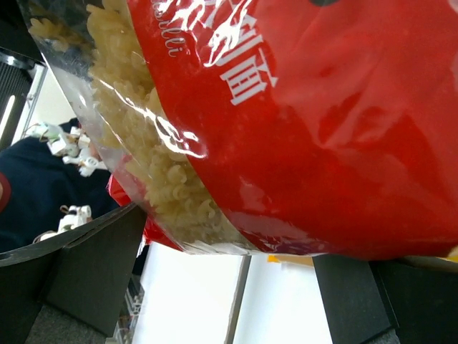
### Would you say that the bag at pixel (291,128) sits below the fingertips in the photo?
no

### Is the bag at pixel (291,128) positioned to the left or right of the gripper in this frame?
right

